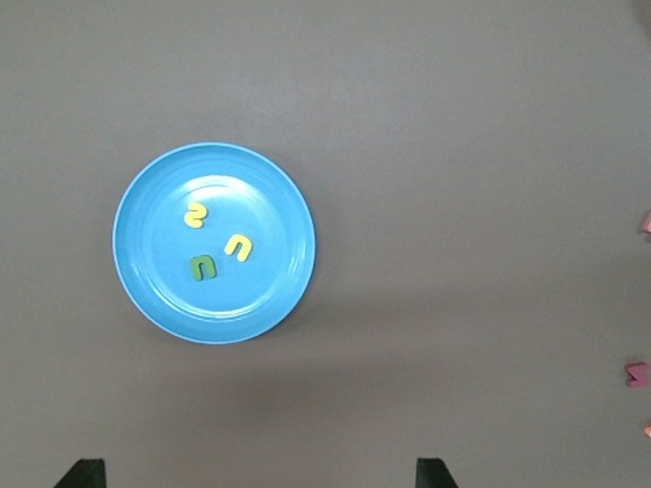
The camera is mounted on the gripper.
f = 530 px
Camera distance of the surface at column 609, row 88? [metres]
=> 0.538 metres from the camera.
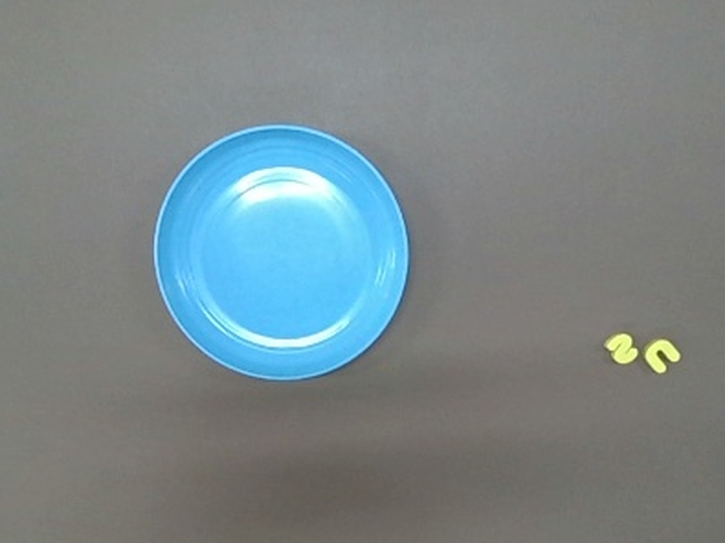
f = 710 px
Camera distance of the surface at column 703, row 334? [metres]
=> 0.583 metres from the camera.
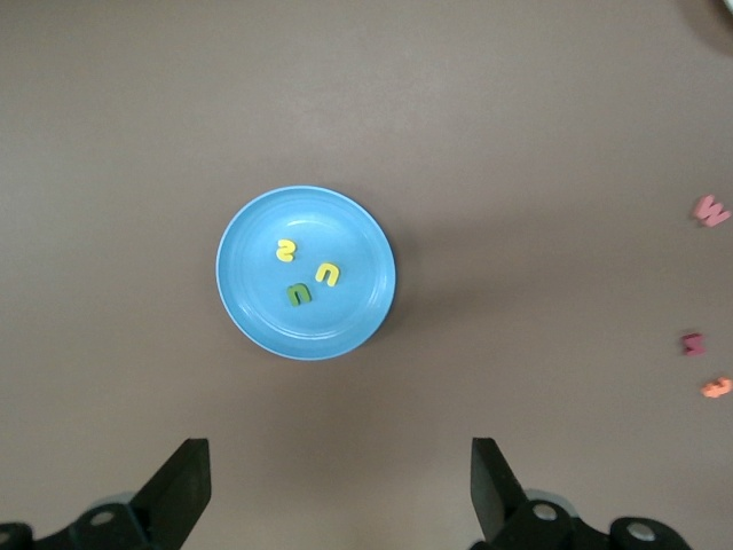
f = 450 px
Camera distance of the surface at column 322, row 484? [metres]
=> 0.581 metres from the camera.
